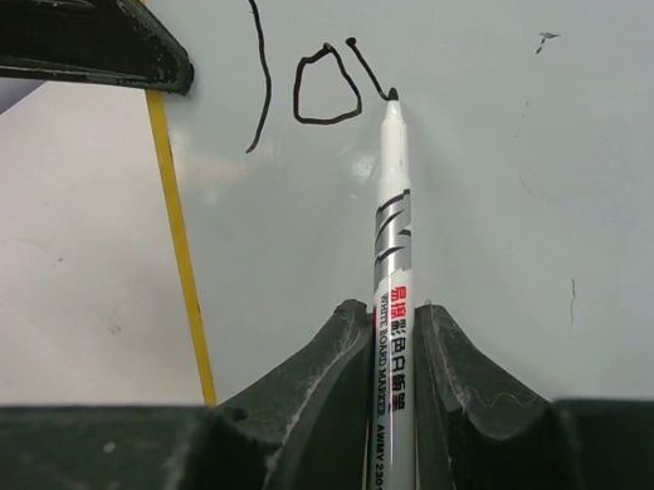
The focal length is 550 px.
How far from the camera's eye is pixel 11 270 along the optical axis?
452 mm

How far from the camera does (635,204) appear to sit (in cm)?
16.4

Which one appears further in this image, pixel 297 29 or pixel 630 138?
pixel 297 29

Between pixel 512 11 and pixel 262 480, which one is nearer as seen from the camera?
pixel 262 480

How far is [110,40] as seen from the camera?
191mm

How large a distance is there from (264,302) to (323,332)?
0.388 feet

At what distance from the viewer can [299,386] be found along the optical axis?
0.085m

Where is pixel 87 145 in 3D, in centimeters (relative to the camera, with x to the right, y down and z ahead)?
(-20.9, -8.8, 51.4)

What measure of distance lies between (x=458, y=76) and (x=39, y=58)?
14.0 cm

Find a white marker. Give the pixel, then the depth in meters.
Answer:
[390, 323], 0.126 meters

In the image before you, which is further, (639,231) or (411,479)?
(639,231)

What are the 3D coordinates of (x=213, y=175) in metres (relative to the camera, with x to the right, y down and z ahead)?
(-0.041, -0.026, 0.211)

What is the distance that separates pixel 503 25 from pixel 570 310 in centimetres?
10.0

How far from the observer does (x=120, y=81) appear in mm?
196

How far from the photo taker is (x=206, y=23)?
187 mm

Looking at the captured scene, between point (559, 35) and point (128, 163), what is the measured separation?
1.346 ft

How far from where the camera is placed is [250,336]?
0.785 feet

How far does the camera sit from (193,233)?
225mm
